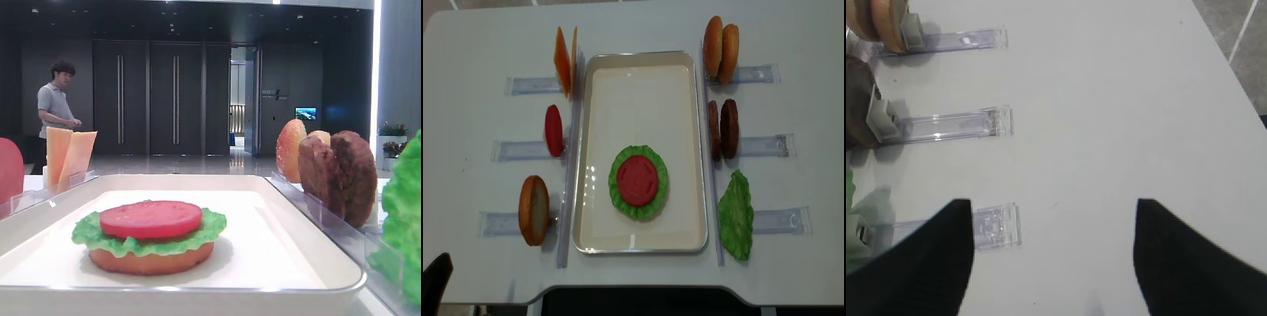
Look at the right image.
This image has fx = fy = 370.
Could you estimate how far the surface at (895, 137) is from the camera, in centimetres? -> ~40.1 cm
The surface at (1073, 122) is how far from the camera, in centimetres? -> ~41.5 cm
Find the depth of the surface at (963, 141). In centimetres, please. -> ~40.2 cm
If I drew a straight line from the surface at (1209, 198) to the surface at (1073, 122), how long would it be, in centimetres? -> ~15.8 cm
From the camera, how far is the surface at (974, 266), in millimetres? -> ~324 mm
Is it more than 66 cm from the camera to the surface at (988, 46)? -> Nope
